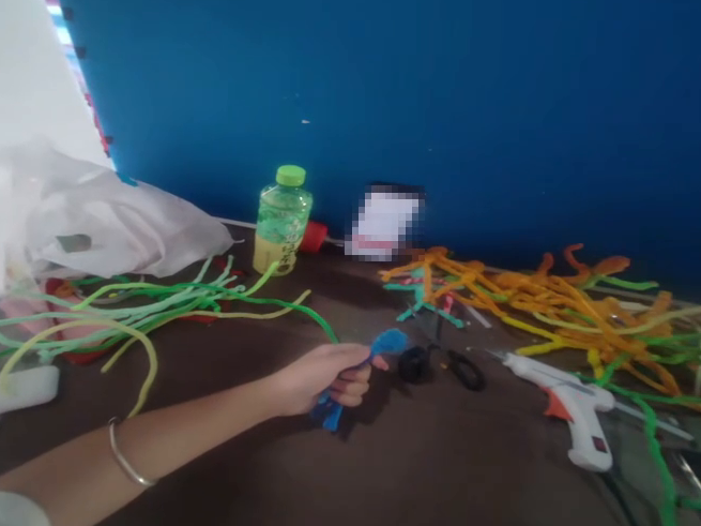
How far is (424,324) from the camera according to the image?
1.573 feet

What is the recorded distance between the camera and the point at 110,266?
363 mm

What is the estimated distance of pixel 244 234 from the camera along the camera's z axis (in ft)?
1.647

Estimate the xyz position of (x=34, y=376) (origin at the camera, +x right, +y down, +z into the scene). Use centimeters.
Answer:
(-29.3, 14.2, 28.5)

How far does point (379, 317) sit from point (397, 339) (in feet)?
0.298

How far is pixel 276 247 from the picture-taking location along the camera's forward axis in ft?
1.371

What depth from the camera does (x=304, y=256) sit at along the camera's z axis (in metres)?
0.542

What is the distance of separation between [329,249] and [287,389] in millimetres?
290

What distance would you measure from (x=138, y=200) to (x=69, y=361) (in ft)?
0.799

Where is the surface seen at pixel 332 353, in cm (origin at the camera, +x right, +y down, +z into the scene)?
(-2.0, 12.0, 36.4)

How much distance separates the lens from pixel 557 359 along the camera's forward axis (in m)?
0.535

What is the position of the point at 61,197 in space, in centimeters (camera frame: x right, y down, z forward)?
(-30.4, -9.0, 30.3)

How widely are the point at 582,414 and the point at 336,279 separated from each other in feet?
1.032

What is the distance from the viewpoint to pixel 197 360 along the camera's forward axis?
0.348 m

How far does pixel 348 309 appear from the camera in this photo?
0.481 m

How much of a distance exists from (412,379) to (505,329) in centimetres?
17.5

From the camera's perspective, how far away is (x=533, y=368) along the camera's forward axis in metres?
0.450

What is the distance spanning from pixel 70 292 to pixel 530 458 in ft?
1.774
